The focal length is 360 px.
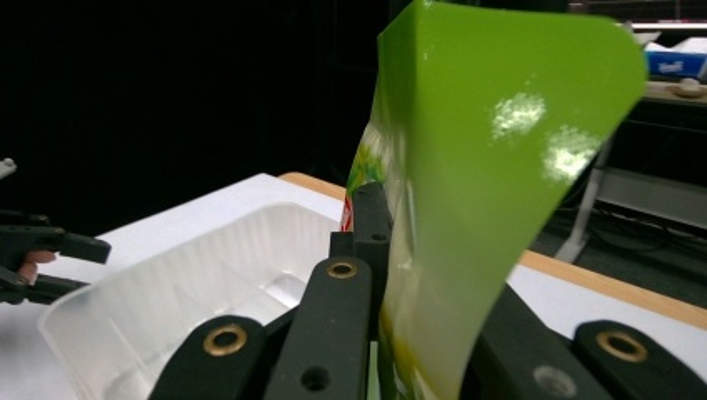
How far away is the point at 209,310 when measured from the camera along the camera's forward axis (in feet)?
1.11

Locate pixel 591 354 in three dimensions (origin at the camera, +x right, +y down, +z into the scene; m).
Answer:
(0.037, 0.024, 0.056)

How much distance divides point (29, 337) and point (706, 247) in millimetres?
2232

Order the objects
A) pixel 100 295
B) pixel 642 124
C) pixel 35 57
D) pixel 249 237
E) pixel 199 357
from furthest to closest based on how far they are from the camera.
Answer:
pixel 642 124, pixel 35 57, pixel 249 237, pixel 100 295, pixel 199 357

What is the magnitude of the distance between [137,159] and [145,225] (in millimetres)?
628

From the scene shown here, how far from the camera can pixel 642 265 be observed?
1.48 metres

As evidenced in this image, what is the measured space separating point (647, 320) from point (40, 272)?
26.64 inches

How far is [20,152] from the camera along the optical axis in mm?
836

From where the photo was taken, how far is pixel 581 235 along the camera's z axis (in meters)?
1.54

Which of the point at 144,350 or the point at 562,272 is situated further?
the point at 562,272

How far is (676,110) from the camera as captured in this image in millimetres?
904

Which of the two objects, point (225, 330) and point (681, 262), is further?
point (681, 262)

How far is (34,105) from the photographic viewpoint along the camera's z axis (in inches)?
32.87

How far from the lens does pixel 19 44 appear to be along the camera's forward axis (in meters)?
0.79

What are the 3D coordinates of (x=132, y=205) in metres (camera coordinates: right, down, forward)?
(-0.659, 0.018, 1.079)

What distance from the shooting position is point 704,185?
4.657 feet

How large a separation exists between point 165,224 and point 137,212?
66.6 centimetres
